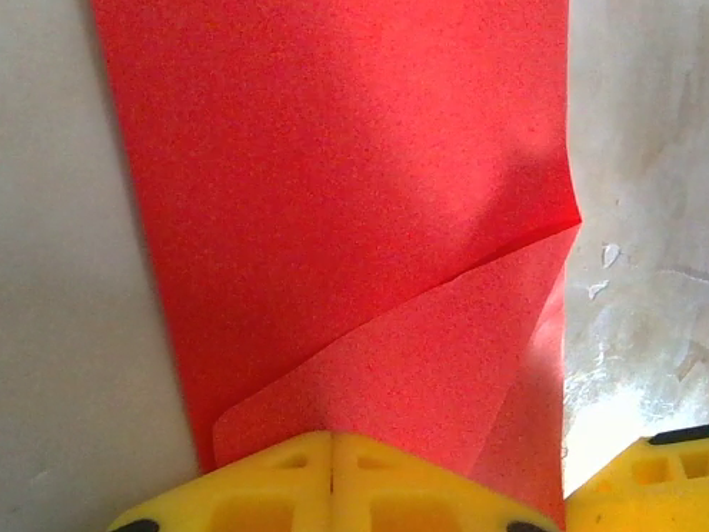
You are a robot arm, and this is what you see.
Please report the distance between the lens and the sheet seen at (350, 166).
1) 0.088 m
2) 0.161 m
1
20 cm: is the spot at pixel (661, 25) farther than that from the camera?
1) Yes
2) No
2
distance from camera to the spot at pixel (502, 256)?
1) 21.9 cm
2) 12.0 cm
2
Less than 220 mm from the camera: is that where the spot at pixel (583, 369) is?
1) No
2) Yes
2
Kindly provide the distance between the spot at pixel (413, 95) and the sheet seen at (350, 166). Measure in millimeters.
18 mm
